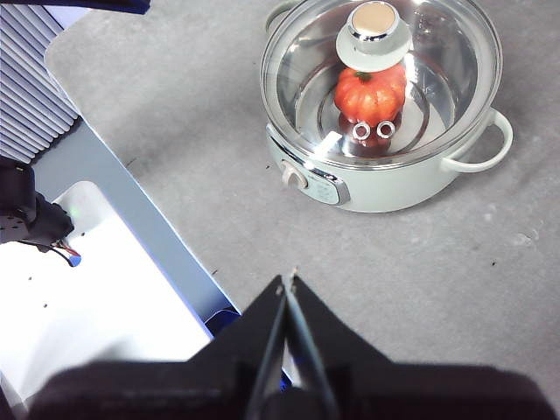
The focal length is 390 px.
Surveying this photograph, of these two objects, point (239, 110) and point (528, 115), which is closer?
point (528, 115)

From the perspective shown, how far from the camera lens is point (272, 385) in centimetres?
10.2

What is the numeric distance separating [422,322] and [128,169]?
452 mm

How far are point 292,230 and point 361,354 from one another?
1.389 feet

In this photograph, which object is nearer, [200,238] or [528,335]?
[528,335]

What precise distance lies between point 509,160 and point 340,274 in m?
0.248

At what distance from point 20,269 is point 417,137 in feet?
1.861

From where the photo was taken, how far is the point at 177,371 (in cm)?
5.6

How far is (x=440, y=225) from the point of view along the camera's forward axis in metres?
0.471

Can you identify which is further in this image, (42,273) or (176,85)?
(176,85)

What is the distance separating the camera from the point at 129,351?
0.488 metres

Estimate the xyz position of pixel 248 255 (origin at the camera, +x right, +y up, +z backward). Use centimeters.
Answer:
(-4.9, -6.1, -50.5)

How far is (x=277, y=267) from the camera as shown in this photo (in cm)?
49.3

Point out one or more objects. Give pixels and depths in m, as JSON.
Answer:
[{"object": "pumpkin", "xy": [370, 94], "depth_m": 0.422}]

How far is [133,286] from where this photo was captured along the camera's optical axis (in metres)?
0.516

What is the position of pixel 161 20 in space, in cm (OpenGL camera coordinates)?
(-21.6, 32.5, -68.3)

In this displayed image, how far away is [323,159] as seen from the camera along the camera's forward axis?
38.5 cm

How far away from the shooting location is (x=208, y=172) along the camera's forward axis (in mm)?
559
